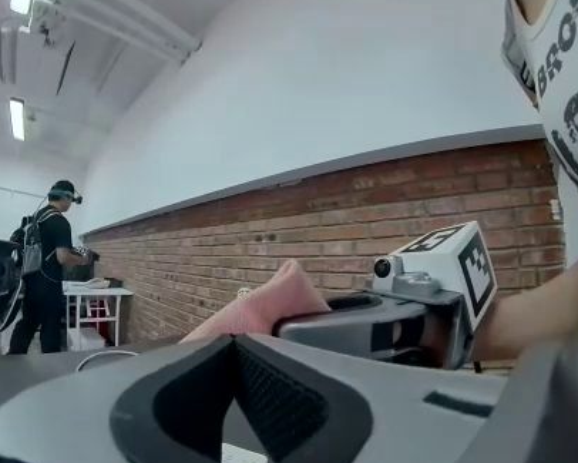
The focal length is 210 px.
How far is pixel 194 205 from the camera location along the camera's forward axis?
129.9 centimetres

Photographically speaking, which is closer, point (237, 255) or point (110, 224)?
point (237, 255)

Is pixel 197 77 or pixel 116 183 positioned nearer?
pixel 197 77

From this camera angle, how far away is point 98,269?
2340 mm

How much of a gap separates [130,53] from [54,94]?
3.716ft

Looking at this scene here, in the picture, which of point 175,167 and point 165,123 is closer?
point 175,167

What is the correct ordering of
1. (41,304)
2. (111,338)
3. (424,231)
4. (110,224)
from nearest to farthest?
(424,231), (41,304), (111,338), (110,224)

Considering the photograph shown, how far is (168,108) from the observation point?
1.475m

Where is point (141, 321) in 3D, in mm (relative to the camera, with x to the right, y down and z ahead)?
(-1241, 813, 1498)

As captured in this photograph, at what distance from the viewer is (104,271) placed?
7.150 ft

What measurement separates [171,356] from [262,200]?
991 mm

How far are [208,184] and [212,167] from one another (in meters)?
0.095

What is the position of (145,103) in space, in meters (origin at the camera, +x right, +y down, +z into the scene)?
(-1.524, -1.489, 1.839)

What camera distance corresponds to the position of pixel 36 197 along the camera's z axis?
2.427 metres

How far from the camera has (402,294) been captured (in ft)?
0.573

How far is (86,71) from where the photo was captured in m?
1.475

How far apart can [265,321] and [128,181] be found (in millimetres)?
2277

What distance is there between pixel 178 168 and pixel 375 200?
1.144 meters

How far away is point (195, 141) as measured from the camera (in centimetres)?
117.2

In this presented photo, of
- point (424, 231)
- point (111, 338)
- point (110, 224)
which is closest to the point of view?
point (424, 231)

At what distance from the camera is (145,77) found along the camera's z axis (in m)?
1.880

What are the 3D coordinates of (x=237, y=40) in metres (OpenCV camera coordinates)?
(-0.264, -1.282, 1.130)

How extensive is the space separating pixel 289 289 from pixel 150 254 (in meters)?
1.815
